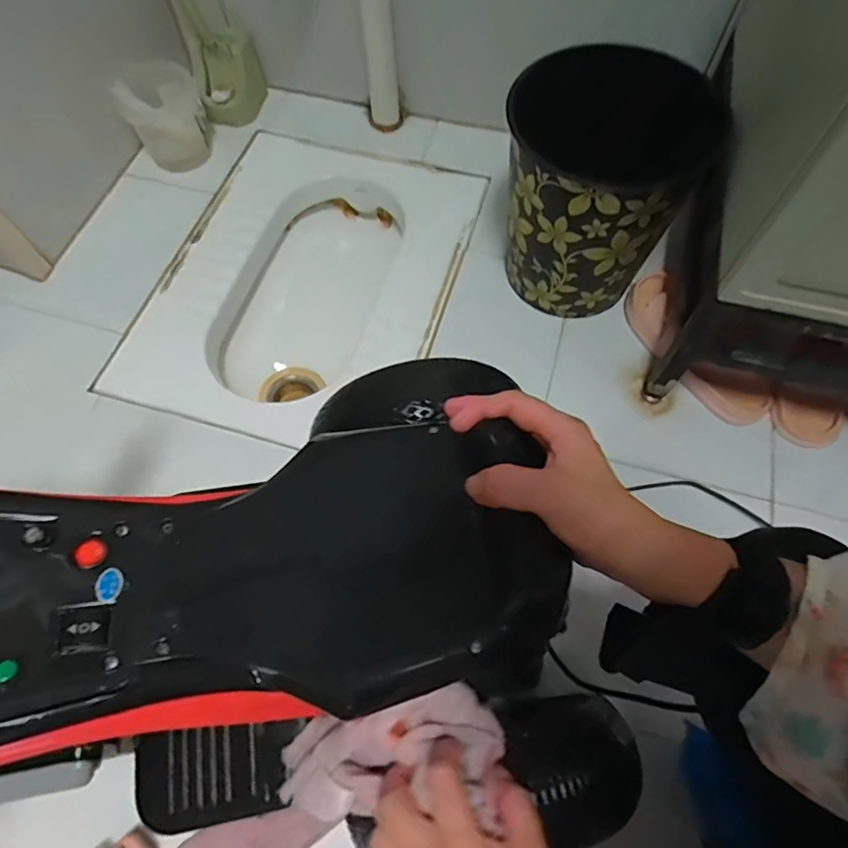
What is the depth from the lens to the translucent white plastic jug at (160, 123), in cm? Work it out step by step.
Edges: (130, 64), (203, 163)
Actual size across the view ~ 20.9 cm
Size in the image = sqrt((203 - 130)**2 + (163 - 64)**2) = 123 px
Focal length ~ 540 px
Distance from the camera = focal length * actual size / size in the image = 540 * 20.9 / 123 = 91.8 cm
